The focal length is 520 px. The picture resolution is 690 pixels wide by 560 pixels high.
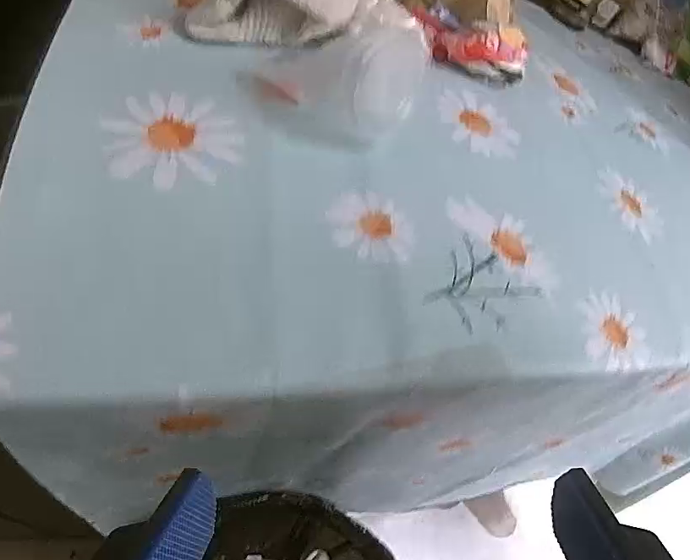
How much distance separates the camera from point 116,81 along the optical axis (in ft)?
0.762

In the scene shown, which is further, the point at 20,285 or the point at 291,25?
the point at 291,25

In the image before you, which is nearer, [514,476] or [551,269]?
[551,269]

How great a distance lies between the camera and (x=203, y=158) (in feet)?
0.734

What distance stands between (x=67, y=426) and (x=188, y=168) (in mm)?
117

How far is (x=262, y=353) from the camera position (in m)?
0.185

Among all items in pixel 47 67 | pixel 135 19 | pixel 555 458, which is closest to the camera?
pixel 47 67

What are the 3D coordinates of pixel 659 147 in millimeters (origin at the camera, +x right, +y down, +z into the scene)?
(293, -135, 422)

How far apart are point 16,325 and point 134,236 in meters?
0.058

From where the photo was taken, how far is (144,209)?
0.655 feet

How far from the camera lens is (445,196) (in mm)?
263

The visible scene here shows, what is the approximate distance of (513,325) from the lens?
232mm

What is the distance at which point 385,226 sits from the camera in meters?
0.236

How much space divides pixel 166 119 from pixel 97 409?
0.450 feet

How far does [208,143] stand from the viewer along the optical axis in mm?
229

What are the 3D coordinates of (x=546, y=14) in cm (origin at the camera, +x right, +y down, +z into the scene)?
(21.7, -30.6, 50.4)

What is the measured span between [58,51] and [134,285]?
155mm
